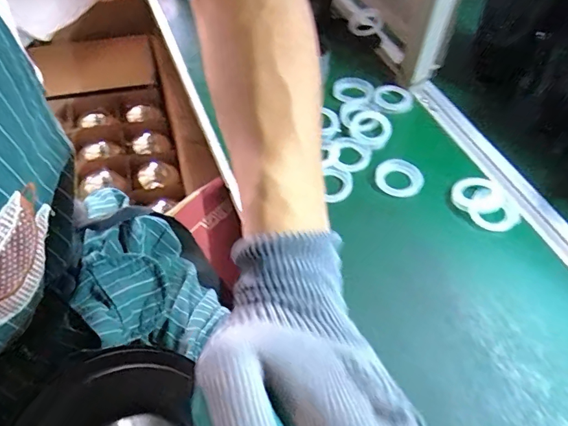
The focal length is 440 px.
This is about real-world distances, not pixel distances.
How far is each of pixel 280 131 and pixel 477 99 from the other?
737 mm

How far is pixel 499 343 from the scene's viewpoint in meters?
0.466

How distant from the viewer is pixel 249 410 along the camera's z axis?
0.144 m

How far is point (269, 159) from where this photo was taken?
0.218 meters

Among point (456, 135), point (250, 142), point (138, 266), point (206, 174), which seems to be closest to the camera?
point (250, 142)

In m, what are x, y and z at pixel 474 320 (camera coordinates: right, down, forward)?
(0.204, 0.115, 0.479)

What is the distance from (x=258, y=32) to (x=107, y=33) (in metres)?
1.111

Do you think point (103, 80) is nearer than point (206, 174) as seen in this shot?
No

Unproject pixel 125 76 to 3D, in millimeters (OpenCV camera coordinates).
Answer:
(-413, -357, 1141)

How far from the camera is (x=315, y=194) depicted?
0.232 metres

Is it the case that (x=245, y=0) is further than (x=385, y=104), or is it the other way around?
(x=385, y=104)

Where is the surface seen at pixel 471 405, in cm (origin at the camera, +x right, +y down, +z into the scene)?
(18.1, 18.6, 43.1)

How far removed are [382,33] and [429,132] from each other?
25.5cm

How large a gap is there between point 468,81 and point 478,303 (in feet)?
1.658

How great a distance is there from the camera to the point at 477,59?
810 mm

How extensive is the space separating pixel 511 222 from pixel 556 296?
4.00 inches

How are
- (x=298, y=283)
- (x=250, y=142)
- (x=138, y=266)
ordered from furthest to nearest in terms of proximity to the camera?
(x=138, y=266)
(x=250, y=142)
(x=298, y=283)

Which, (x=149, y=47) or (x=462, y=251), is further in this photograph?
(x=149, y=47)

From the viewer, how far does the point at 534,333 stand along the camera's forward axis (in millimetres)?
477

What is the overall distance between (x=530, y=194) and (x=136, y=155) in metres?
0.751

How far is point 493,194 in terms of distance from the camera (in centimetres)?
58.0

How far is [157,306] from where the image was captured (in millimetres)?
370

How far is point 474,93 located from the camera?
83.7 cm
